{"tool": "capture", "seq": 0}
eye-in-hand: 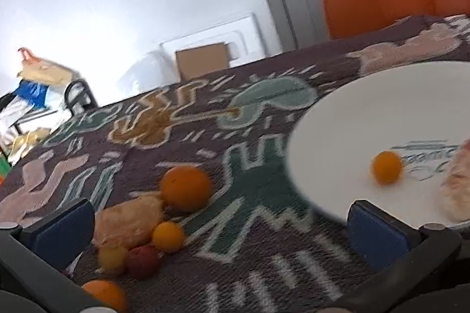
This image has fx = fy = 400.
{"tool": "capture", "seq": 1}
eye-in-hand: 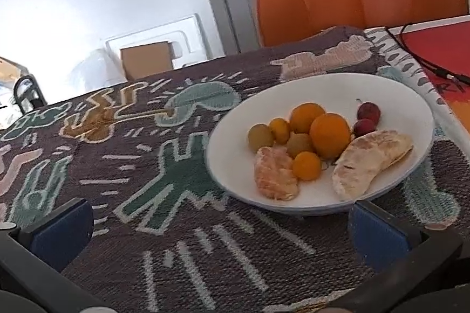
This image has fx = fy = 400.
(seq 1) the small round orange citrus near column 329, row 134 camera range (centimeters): 33.9
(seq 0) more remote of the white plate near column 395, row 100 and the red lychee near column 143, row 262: white plate
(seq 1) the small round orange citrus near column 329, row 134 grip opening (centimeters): 3.9
